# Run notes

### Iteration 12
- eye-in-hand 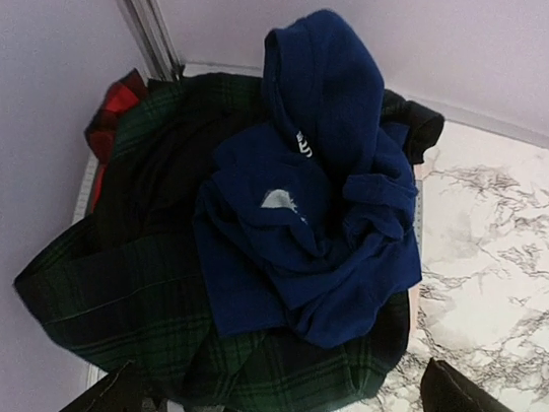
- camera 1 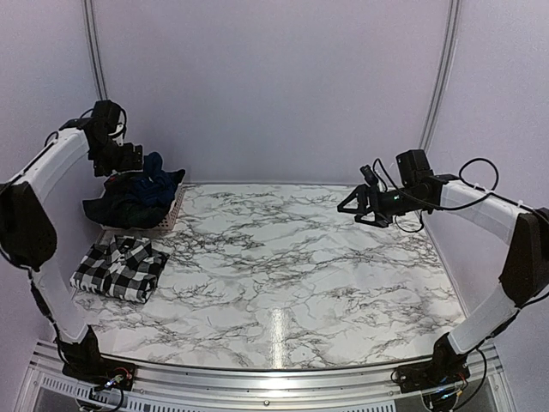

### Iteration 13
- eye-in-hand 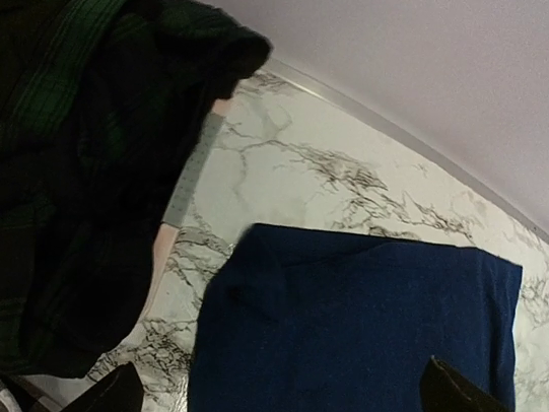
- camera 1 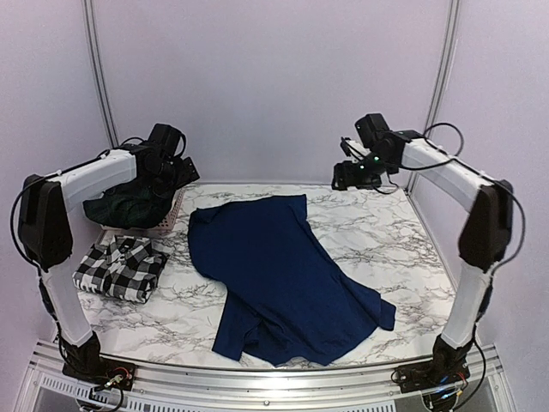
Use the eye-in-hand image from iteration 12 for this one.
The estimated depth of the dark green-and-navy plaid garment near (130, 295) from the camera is 21.6 cm.
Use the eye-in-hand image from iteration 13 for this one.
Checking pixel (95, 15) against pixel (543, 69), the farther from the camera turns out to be pixel (543, 69).
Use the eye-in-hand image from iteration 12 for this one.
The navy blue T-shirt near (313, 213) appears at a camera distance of 21.9 cm.
